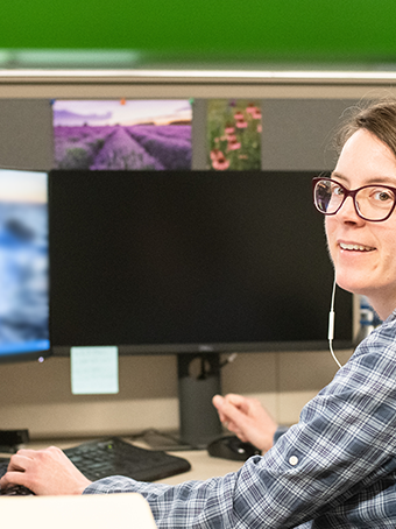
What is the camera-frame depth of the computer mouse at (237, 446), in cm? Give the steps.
Opposite edges: (208, 444), (261, 453)
Actual span across the view: about 10.3 cm
Apparent span = sqrt((261 - 208)^2 + (453 - 444)^2) = 54 px
Focal length: about 720 px
Distance from the camera = focal length * actual span / apparent span = 720 * 10.3 / 54 = 137.3 cm
